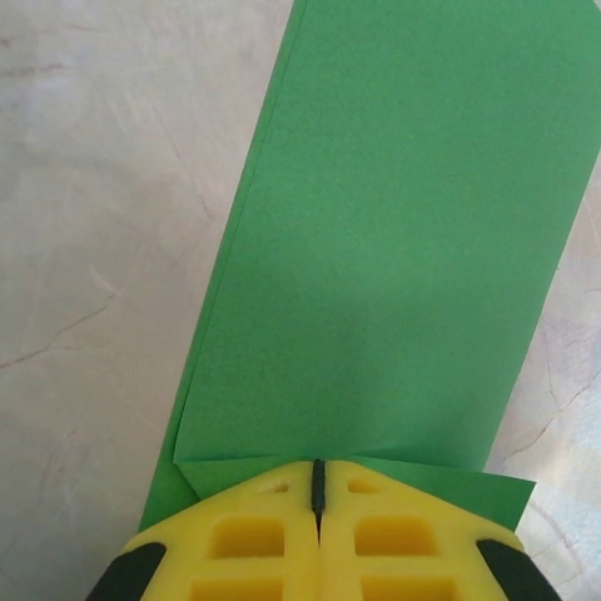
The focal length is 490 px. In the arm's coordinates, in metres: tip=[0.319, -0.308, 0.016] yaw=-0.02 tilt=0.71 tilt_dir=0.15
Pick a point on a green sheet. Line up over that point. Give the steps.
Green sheet: at (430, 130)
Where the gripper would land: (310, 482)
Gap right in the image ~ 0.027 m
Gap up in the image ~ 0.064 m
Image right, in the arm's axes = (cos(yaw), sin(yaw)) = (cos(-0.02), sin(-0.02)) = (1.000, -0.020)
Image up, in the arm's axes = (-sin(yaw), cos(yaw)) = (0.020, 1.000)
Move = gap right * image right + gap up * image up = 0.027 * (1.000, -0.020) + 0.064 * (0.020, 1.000) = (0.028, 0.063) m
Goal = tip + move = (0.319, -0.308) + (0.028, 0.063) = (0.347, -0.245) m
Length of the move = sqrt(0.028**2 + 0.063**2) = 0.069 m
Lined up before the move (within 0.02 m)? 0.069 >= 0.02, so no
